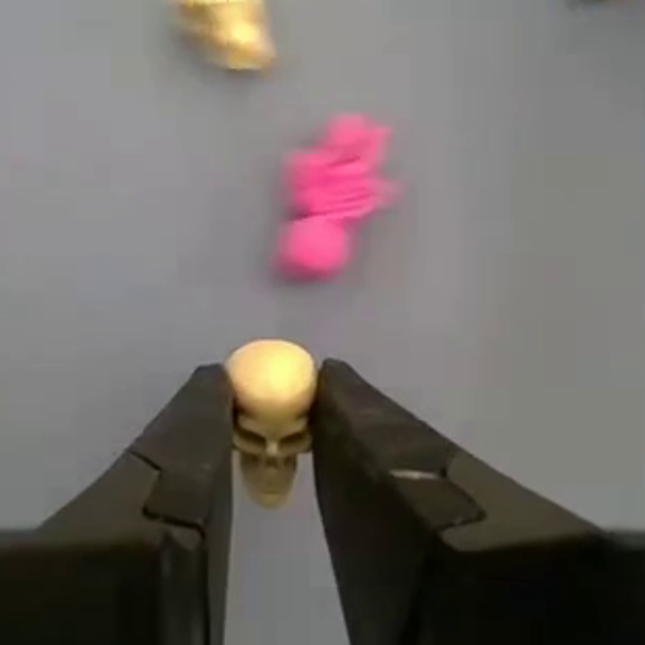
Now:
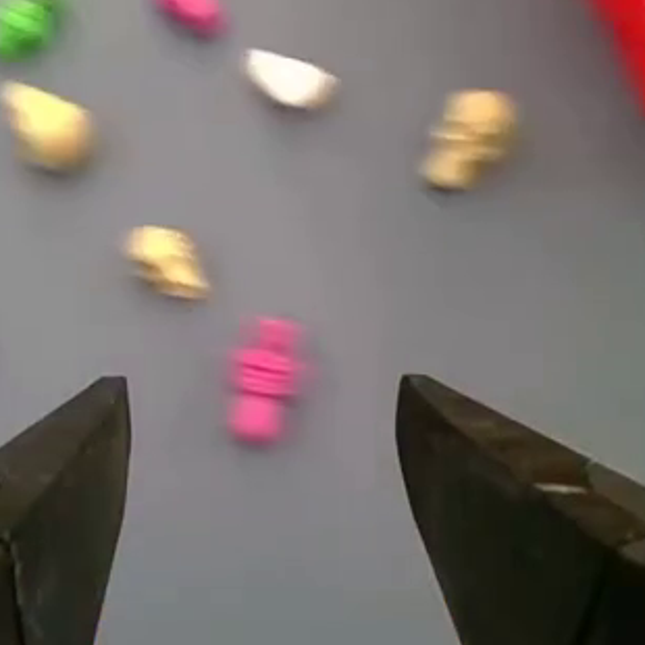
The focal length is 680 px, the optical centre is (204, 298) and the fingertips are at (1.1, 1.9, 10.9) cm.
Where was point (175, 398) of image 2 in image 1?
[209, 209]
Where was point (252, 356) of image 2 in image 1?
[314, 165]
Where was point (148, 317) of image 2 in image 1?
[185, 87]
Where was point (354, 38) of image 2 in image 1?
out of view
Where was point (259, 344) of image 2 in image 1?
[325, 149]
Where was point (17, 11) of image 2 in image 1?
out of view
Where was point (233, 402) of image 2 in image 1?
[283, 224]
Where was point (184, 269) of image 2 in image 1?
[247, 26]
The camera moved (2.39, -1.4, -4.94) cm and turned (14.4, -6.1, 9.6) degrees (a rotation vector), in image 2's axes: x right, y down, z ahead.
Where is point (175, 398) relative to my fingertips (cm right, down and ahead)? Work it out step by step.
Match in image 1: (209, 209)
Lens distortion: small
Without the rotation = (209, 209) rotated by (-14.4, 6.1, -9.6) degrees = (281, 374)
Parallax in x = 281 - 175 = 106 px
Pixels from centre = 281 - 204 = 77 px
Depth = (focal length * move right - pixels from centre * move ahead) / parallax = (680 * 2.39 - 77 * (-4.94)) / 106 = (1625.2 - (-380.38)) / 106 = 2005.58 / 106 = 18.9 cm
Right of the camera = (x - centre x) * depth / focal length = (175 - 204) * 18.9 / 680 = -0.8 cm
Down from the camera = (y - centre y) * depth / focal length = (398 - 298) * 18.9 / 680 = 2.8 cm
From the fingertips = (right, down, depth) - fingertips = (-0.8, 2.8, 18.9) - (1.1, 1.9, 10.9) = (-1.9, 0.9, 8.0) cm
Between the fingers? no
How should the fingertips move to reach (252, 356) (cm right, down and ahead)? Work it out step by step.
Match in image 1: (314, 165)
Lens distortion: small
Without the rotation = (314, 165) rotated by (-14.4, 6.1, -9.6) degrees = (377, 313)
Parallax in x = 377 - 252 = 125 px
Pixels from centre = 377 - 204 = 173 px
Depth = (focal length * move right - pixels from centre * move ahead) / parallax = (680 * 2.39 - 173 * (-4.94)) / 125 = (1625.2 - (-854.62)) / 125 = 2479.82 / 125 = 19.8 cm
Right of the camera = (x - centre x) * depth / focal length = (252 - 204) * 19.8 / 680 = 1.4 cm
Down from the camera = (y - centre y) * depth / focal length = (356 - 298) * 19.8 / 680 = 1.7 cm
From the fingertips = (right, down, depth) - fingertips = (1.4, 1.7, 19.8) - (1.1, 1.9, 10.9) = (0.3, -0.2, 8.9) cm
Between the fingers? no
